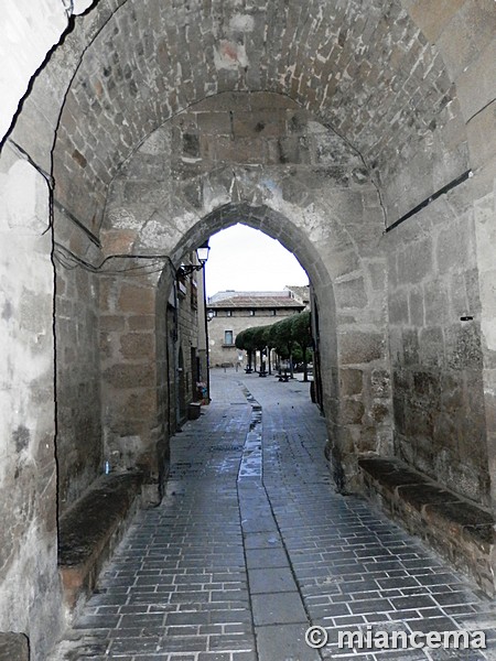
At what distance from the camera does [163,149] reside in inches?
189

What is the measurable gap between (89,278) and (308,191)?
2343mm

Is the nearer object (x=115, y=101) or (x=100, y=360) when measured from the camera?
(x=115, y=101)

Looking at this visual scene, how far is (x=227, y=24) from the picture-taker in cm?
398

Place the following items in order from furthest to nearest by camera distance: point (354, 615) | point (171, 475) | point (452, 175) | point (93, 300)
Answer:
1. point (171, 475)
2. point (93, 300)
3. point (452, 175)
4. point (354, 615)

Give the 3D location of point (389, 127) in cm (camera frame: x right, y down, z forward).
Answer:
(122, -175, 410)

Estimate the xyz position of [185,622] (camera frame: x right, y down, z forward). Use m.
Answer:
(-0.34, 1.62, 2.63)

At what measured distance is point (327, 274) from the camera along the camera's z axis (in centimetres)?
493

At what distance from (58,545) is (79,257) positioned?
2.29 meters

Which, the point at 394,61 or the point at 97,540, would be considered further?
the point at 394,61

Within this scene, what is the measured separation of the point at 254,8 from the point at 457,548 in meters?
4.24

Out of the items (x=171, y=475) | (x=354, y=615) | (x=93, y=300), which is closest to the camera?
(x=354, y=615)

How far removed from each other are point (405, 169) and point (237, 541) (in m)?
3.43

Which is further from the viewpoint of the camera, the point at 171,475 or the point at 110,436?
the point at 171,475

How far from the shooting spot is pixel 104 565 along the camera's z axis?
3.24 m

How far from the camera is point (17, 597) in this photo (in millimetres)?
2076

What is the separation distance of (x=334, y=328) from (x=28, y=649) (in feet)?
12.4

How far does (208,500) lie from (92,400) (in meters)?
1.56

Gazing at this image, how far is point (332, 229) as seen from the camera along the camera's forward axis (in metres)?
4.90

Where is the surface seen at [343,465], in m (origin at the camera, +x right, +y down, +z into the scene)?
(0.97, 1.37, 4.83)

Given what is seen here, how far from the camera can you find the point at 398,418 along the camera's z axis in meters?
4.67

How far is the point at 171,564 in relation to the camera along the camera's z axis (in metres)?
3.35

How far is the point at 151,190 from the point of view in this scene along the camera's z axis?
478cm
